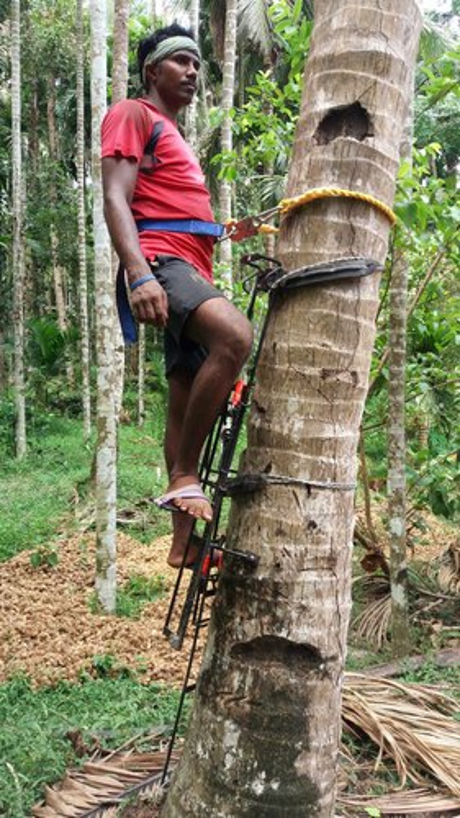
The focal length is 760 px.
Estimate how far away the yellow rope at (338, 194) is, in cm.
204.5
